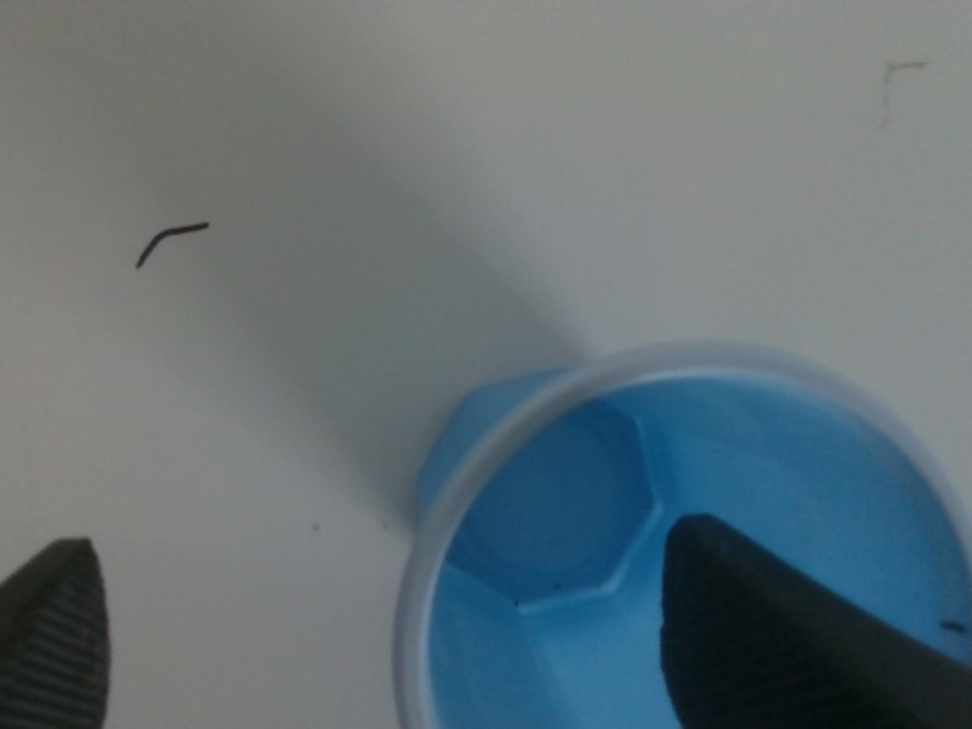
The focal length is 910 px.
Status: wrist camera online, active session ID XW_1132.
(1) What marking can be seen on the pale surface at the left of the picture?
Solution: A short, bent dark line
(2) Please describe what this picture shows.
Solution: Two dark gripper fingers are around the rim of a blue cup-like container on a plain pale surface with a few small marks.
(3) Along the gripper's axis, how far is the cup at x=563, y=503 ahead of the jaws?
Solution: 0.062 m
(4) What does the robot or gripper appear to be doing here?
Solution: Reaching to grasp a container
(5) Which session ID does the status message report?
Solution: The active session ID is XW_1132.
